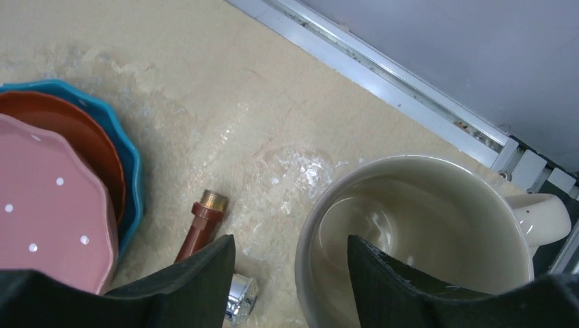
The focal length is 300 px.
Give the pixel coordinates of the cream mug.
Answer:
[416, 225]

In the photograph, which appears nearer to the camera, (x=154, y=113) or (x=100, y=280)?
(x=100, y=280)

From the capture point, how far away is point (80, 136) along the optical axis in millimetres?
250

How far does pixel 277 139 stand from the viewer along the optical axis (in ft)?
0.865

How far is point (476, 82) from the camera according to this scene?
10.38 inches

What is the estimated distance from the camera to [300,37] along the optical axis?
286 mm

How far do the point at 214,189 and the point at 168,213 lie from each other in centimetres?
4.5

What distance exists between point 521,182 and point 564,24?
0.135 metres

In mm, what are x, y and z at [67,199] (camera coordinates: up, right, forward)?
(-24, -172, 222)

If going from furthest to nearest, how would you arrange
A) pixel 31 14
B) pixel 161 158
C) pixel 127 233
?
pixel 31 14 > pixel 161 158 > pixel 127 233

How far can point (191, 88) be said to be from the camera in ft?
0.891

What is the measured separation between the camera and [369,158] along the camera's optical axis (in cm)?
26.1

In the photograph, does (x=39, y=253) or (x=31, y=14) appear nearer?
(x=39, y=253)

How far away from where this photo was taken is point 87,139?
0.248 meters

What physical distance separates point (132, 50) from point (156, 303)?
28.6 centimetres

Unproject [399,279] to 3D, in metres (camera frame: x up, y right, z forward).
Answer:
(-0.031, 0.029, 0.083)

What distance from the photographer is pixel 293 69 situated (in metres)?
0.271

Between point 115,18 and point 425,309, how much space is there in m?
0.345
